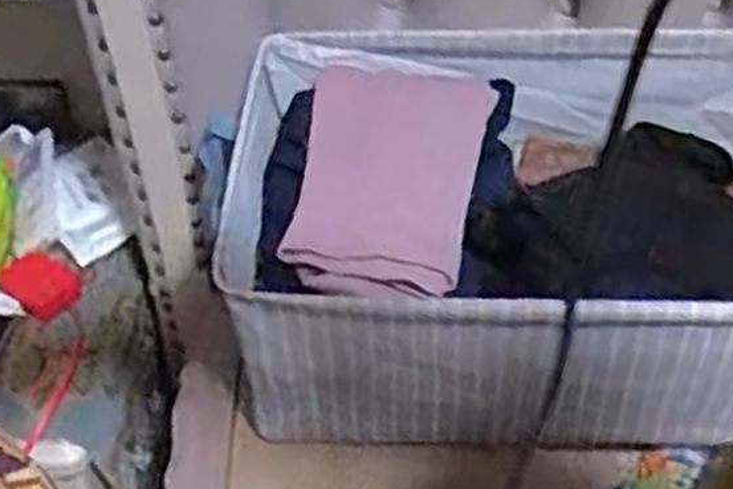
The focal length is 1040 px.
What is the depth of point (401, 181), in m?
0.805
